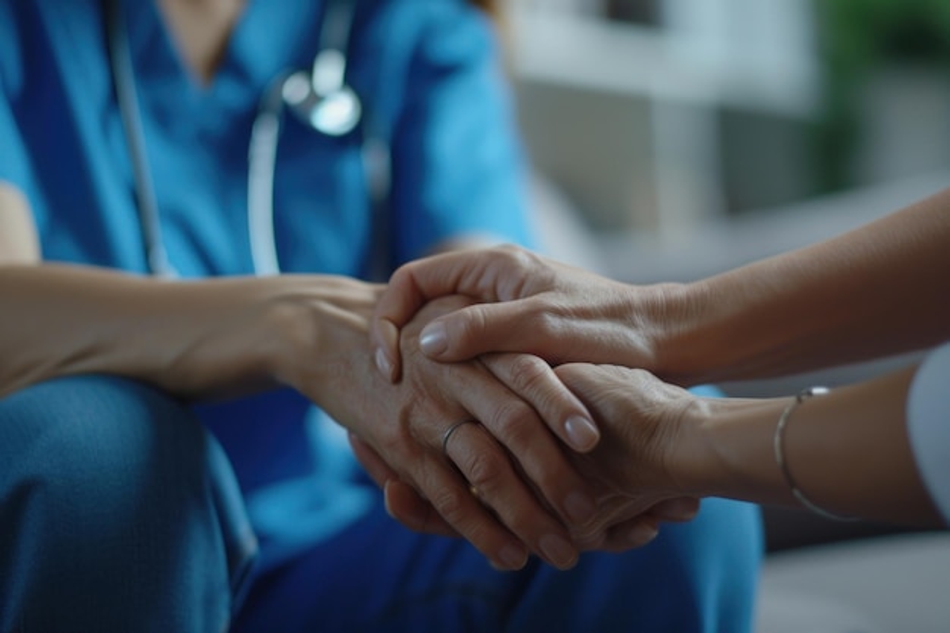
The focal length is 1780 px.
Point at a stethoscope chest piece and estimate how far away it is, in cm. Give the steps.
Pixel: (324, 96)
Endpoints: (313, 64), (343, 134)
Size in pixels = √((343 − 313)² + (134 − 64)²) = 76 px
Physical size ≈ 5.7 cm
Distance = focal length × physical size / size in pixels = 1780 × 5.7 / 76 = 133.5 cm
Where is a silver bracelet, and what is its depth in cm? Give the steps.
Pixel: (785, 463)
Endpoints: (789, 404), (811, 510)
Size in pixels = √((811 − 789)² + (510 − 404)²) = 108 px
Physical size ≈ 5.5 cm
Distance = focal length × physical size / size in pixels = 1780 × 5.5 / 108 = 90.6 cm
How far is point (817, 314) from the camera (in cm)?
103.0
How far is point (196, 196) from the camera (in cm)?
127.2
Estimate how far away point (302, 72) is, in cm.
134.0
